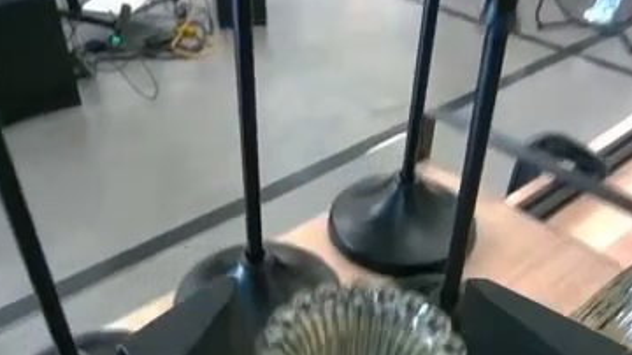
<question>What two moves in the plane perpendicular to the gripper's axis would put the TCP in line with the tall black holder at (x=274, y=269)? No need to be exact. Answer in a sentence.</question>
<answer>The alignment correction needed for the tall black holder at (x=274, y=269) in gripper coordinates is 2 centimetres left and 4 centimetres down.</answer>
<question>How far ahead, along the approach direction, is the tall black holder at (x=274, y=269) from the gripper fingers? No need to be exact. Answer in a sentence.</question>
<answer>The forward distance from the fingertips along the gripper's axis to the tall black holder at (x=274, y=269) is 9 centimetres.</answer>
